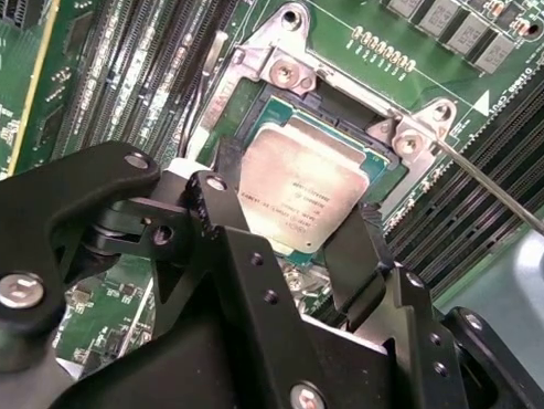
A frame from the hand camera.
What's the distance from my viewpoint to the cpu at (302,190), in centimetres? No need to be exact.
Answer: 15 centimetres, roughly.
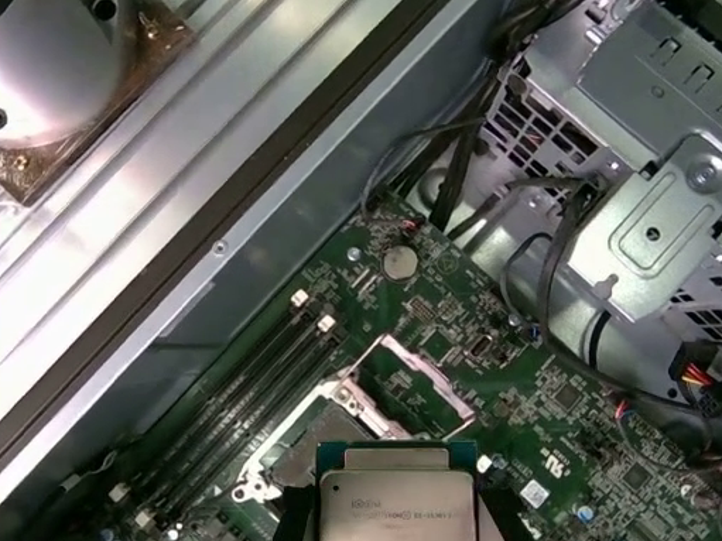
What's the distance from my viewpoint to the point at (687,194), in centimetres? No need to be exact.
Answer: 25 centimetres, roughly.
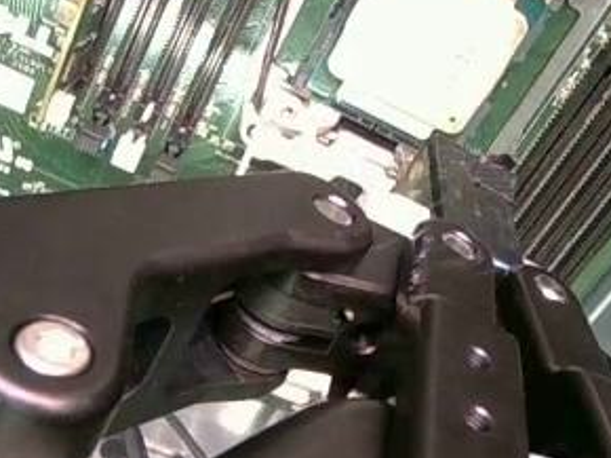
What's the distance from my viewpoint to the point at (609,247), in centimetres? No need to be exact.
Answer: 25 centimetres, roughly.
